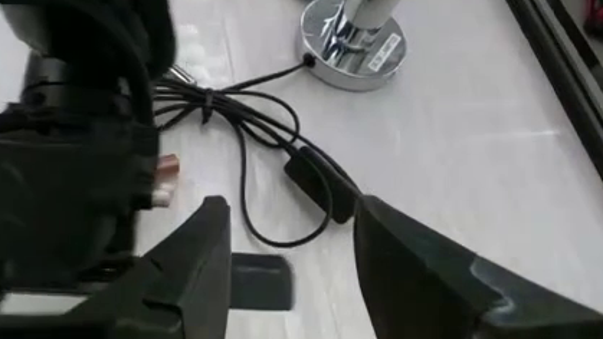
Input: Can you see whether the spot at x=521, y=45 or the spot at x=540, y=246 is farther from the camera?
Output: spot at x=521, y=45
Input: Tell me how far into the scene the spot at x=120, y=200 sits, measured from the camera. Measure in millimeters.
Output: 134
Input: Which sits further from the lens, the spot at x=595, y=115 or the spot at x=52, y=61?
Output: spot at x=595, y=115
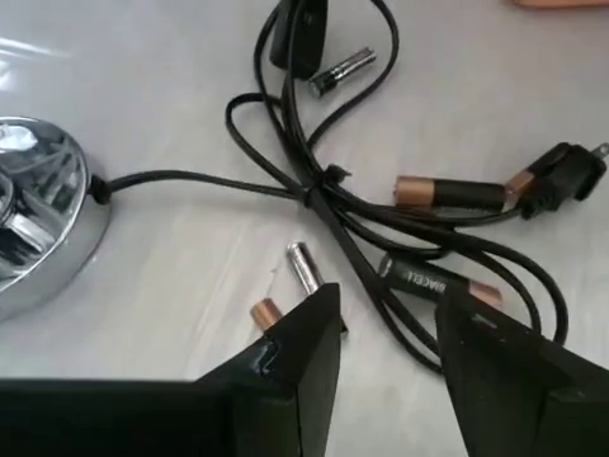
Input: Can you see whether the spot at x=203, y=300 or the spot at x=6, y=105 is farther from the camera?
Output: spot at x=6, y=105
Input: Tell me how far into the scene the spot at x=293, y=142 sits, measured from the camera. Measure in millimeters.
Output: 196
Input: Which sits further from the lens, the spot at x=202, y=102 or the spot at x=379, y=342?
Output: spot at x=202, y=102
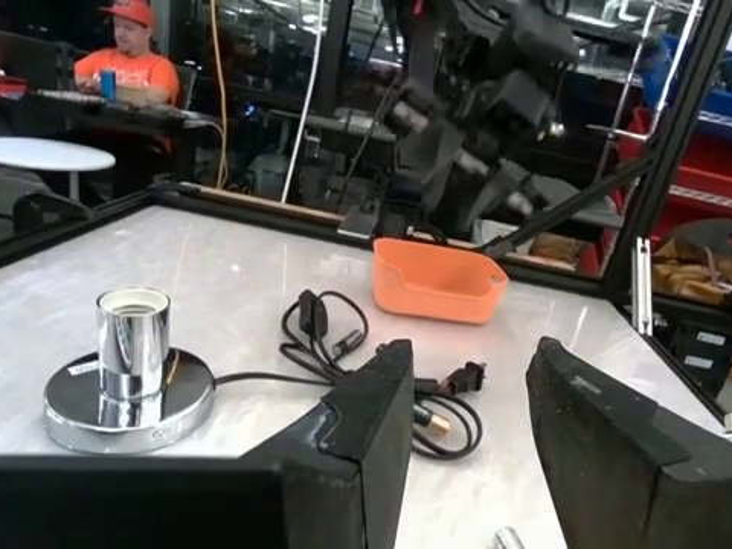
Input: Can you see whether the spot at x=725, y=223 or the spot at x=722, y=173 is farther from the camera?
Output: spot at x=722, y=173
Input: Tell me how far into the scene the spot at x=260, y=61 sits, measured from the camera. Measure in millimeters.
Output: 3155
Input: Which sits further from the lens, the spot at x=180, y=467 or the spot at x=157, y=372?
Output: spot at x=157, y=372
